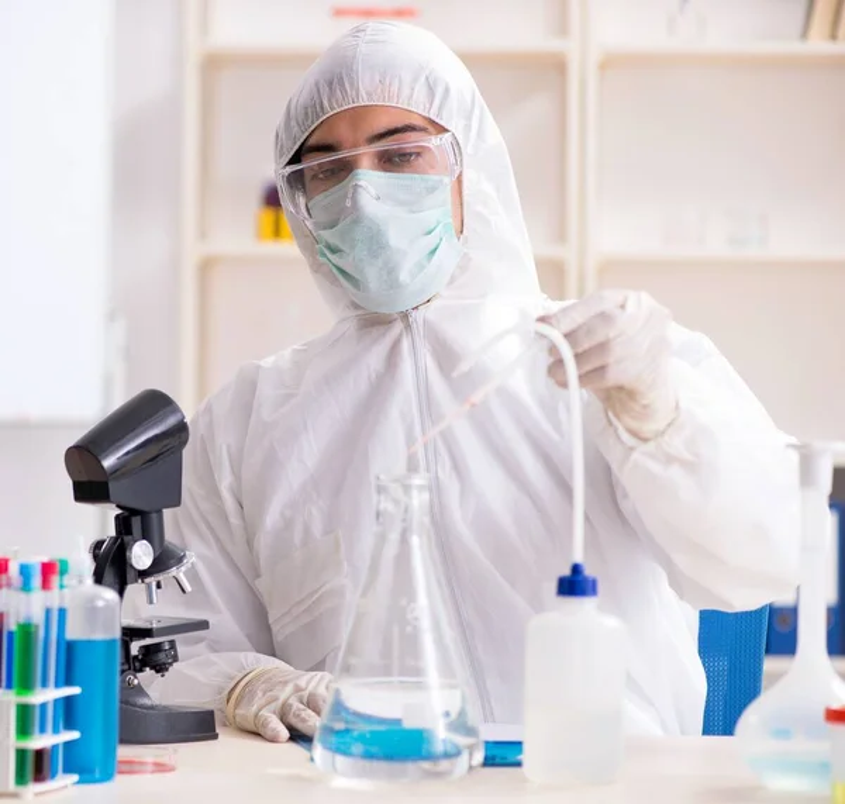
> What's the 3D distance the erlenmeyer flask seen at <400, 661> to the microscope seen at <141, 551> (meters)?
About 0.26 metres.
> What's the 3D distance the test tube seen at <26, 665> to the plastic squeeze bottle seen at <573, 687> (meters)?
About 0.37 metres.
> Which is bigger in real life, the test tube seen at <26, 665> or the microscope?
Probably the microscope.
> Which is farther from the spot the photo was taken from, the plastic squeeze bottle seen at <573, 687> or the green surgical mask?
The green surgical mask lies farther out.
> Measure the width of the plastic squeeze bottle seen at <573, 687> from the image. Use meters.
My estimate is 0.07 metres.
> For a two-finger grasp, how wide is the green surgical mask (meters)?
Around 0.15 metres across.
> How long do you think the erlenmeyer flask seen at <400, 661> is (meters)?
close to 0.21 metres
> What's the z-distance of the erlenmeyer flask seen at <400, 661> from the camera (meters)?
I'd say 1.34 metres.
